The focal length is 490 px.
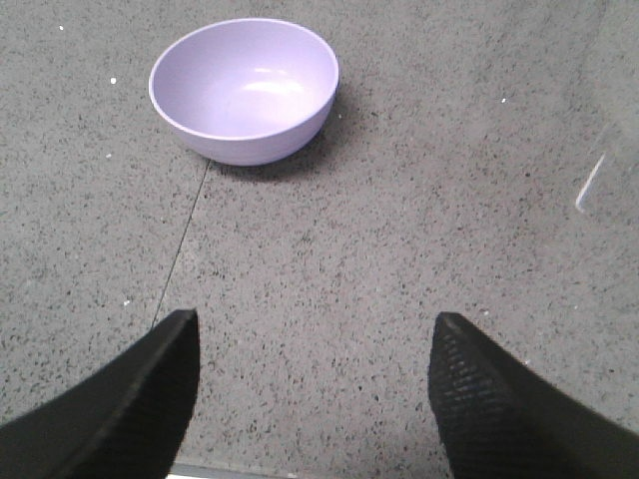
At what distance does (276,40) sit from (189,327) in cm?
33.0

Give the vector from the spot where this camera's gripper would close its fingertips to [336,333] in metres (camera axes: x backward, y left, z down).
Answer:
(-0.176, -0.010, 0.036)

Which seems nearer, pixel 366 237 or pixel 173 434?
pixel 173 434

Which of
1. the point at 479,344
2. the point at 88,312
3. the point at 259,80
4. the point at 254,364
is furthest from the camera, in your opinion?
the point at 259,80

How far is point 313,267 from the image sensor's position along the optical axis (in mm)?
324

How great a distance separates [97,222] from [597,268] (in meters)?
0.336

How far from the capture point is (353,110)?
0.410 m

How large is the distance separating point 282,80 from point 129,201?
0.152 m

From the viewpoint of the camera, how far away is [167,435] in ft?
0.317

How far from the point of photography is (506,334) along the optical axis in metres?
0.293

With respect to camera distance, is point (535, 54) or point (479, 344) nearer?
point (479, 344)

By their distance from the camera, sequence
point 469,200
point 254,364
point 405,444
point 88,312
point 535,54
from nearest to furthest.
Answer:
1. point 405,444
2. point 254,364
3. point 88,312
4. point 469,200
5. point 535,54

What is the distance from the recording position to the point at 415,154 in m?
0.380

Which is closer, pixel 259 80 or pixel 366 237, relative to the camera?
pixel 366 237

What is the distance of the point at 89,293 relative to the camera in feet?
1.043

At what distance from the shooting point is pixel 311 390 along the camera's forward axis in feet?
0.910

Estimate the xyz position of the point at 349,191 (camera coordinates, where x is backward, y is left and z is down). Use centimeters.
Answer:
(-36.0, -2.2, -2.4)

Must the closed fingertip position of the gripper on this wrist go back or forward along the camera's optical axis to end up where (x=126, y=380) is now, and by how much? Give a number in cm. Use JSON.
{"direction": "back", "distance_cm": 3.7}

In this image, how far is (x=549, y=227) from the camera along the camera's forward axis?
337 millimetres

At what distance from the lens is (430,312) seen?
30.3 centimetres

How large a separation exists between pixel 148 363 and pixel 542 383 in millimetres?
69

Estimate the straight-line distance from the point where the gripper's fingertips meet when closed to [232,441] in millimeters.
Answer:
173

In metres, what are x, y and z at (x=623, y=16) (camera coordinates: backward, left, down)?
(-0.480, -0.293, -0.200)

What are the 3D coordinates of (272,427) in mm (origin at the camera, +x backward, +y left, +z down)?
(-267, 25, 109)

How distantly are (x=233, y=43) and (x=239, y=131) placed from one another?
7.1 centimetres

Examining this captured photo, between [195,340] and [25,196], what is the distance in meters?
0.322

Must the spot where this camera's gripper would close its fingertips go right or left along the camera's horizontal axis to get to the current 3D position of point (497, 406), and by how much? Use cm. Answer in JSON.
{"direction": "right", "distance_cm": 3.0}
